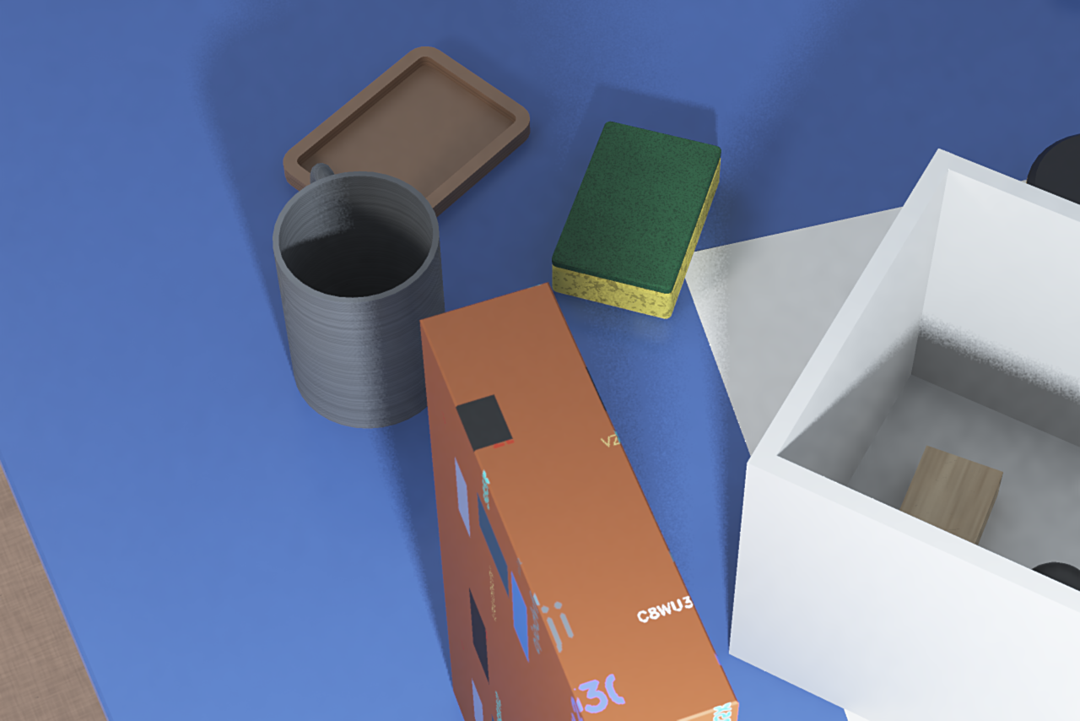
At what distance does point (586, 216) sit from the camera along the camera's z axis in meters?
1.349

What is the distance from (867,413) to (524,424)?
35.1 centimetres

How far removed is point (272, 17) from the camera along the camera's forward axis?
1.474 m

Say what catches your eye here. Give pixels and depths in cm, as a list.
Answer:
- tray (418, 129): 141.9 cm

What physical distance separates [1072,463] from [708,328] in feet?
0.661

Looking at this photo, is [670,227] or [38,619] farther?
[38,619]

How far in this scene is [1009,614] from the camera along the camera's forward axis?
1.073 metres

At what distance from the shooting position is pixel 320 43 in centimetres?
146.2

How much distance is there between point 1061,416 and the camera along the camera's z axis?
1.279 m

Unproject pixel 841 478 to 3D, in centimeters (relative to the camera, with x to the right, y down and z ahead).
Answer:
(15.0, 5.8, 125.7)

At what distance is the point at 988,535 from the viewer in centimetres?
126.1

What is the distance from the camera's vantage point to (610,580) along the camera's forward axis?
0.902 metres

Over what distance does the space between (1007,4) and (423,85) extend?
0.343 metres

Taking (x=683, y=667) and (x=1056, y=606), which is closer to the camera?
(x=683, y=667)

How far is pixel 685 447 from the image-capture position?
1298mm

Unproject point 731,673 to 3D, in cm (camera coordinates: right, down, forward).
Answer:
(9.3, 15.1, 122.3)

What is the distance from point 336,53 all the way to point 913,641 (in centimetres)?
52.8

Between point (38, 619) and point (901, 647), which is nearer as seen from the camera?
point (901, 647)
